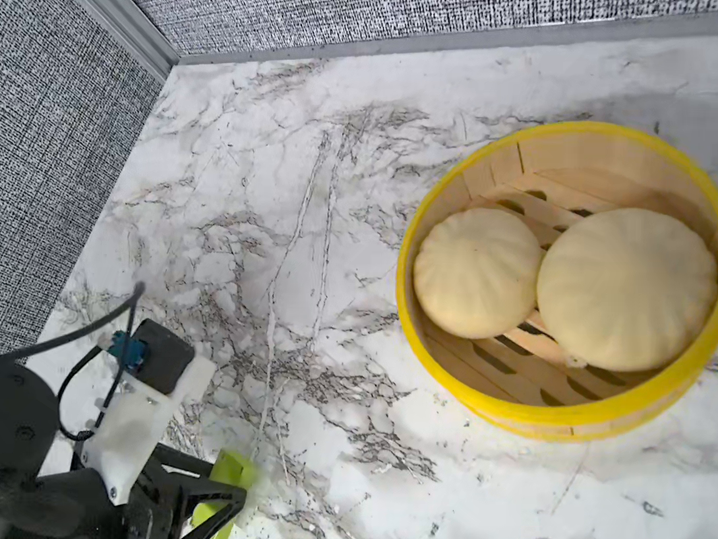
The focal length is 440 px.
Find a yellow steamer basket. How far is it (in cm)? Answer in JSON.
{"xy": [562, 172], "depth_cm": 28.2}
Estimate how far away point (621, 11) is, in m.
0.340
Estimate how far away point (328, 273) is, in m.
0.386
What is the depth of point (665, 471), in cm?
23.3
